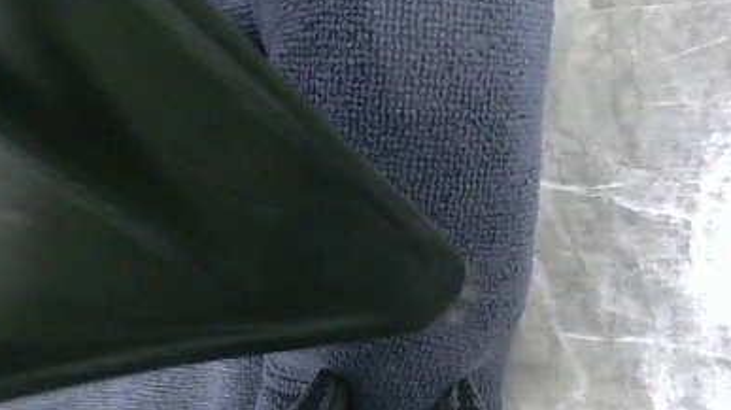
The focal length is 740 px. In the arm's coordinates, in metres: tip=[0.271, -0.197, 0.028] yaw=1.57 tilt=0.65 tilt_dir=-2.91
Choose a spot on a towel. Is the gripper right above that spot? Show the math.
Towel: pixel (403, 16)
Where the gripper would land: (402, 383)
Gap right in the image: about 0.004 m
Gap up in the image: about 0.068 m
Image right, in the arm's axes = (cos(yaw), sin(yaw)) = (cos(1.57), sin(1.57)) = (0.001, 1.000)
Image up, in the arm's axes = (-sin(yaw), cos(yaw)) = (-1.000, 0.001)
Move = gap right * image right + gap up * image up = 0.004 * (0.001, 1.000) + 0.068 * (-1.000, 0.001) = (-0.068, 0.004) m
Target = tip + move = (0.271, -0.197) + (-0.068, 0.004) = (0.203, -0.193) m
Length of the move = sqrt((-0.068)^2 + 0.004^2) = 0.068 m
Lined up (within 0.02 m)? 0.068 >= 0.02, so no
